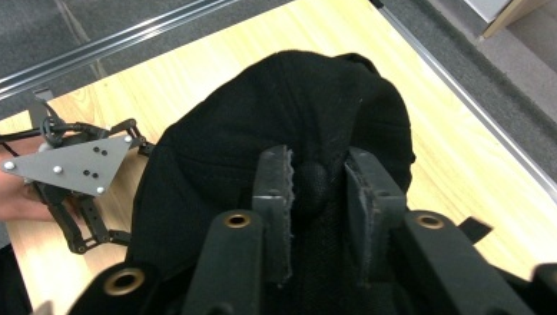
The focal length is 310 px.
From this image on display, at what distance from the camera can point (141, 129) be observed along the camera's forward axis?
0.419 meters

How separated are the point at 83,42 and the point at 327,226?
142.4 cm

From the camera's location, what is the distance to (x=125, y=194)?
382 millimetres

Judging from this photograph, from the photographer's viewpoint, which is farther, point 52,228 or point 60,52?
point 60,52

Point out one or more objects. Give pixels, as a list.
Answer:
- cap (285,109)

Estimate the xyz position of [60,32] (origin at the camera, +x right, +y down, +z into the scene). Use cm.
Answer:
(-84.3, -48.7, 121.2)

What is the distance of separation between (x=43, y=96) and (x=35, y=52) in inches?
38.50

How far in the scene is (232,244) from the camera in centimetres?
6.3

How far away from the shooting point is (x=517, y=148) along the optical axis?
3.641 ft

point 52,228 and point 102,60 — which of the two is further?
point 102,60

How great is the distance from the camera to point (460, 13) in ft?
4.315

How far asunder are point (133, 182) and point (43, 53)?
3.717 feet

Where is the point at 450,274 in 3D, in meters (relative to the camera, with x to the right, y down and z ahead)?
(0.030, 0.020, 0.053)

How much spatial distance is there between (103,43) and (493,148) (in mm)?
1307

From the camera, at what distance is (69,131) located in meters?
0.283

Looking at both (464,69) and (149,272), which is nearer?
(149,272)

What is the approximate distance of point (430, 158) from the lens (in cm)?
42.3

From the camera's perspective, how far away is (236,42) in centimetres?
48.2
